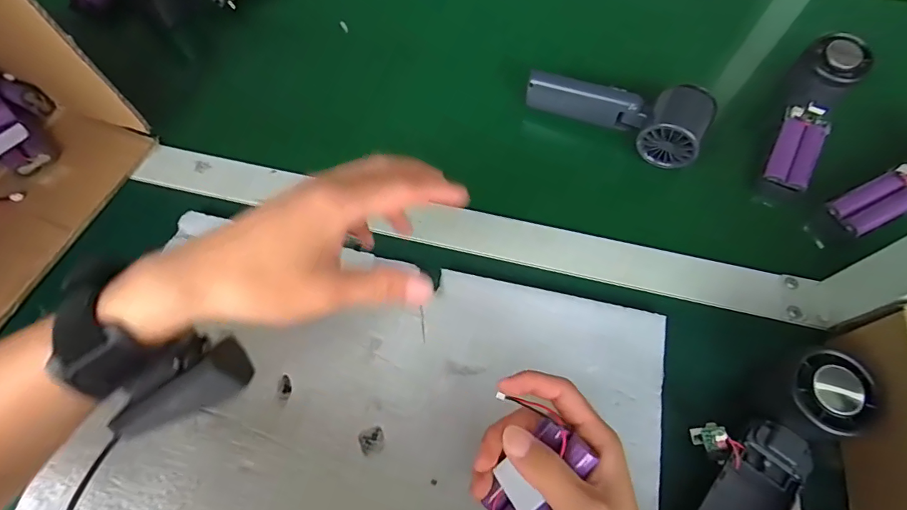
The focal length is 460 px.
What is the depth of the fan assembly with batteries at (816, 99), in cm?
41.4
